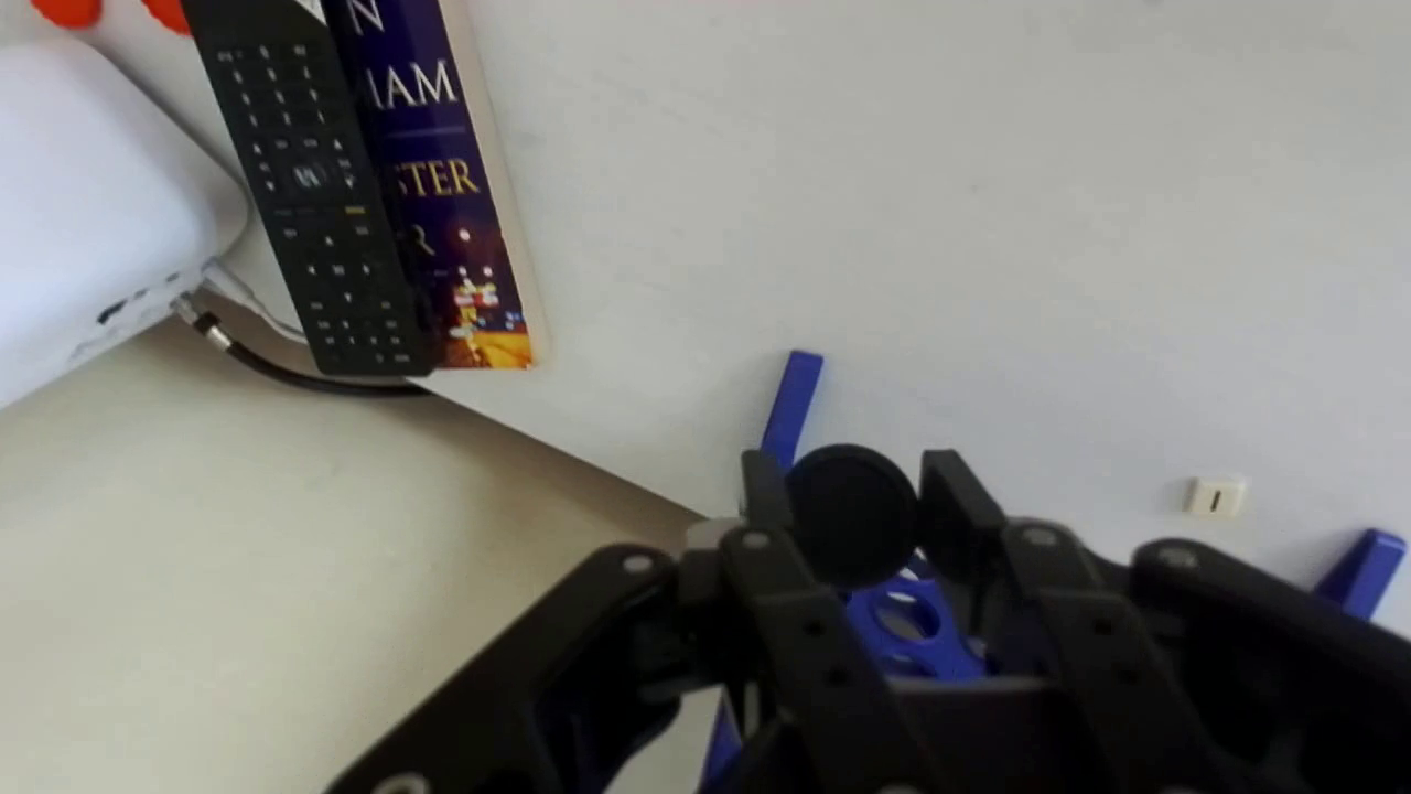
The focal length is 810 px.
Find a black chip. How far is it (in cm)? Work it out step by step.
Pixel: (851, 528)
Endpoints: (847, 444), (859, 589)
Size in the image = √((859 − 847)² + (589 − 444)²) = 145 px
Physical size ≈ 3.1 cm
Distance from the camera = focal length × physical size ÷ size in the image = 810 × 3.1 ÷ 145 = 17.3 cm
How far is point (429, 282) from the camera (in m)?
0.349
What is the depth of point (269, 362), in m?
0.402
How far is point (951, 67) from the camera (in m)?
0.294
